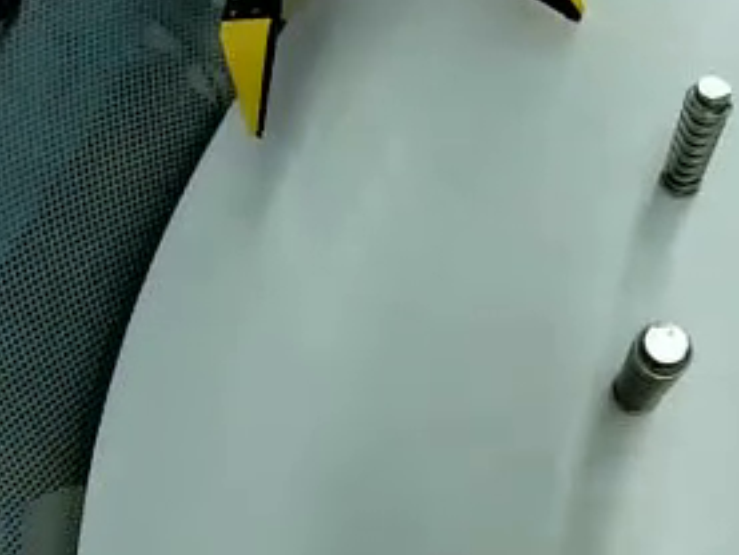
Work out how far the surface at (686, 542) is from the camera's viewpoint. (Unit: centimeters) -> 14.8 centimeters.
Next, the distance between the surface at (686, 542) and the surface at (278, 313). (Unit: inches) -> 7.0 inches.
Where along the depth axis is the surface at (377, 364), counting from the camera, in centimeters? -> 20.8 centimeters.
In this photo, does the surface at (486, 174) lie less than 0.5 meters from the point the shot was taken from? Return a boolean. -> True
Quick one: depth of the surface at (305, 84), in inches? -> 11.2 inches.
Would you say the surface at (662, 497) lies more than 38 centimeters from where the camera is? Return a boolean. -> False
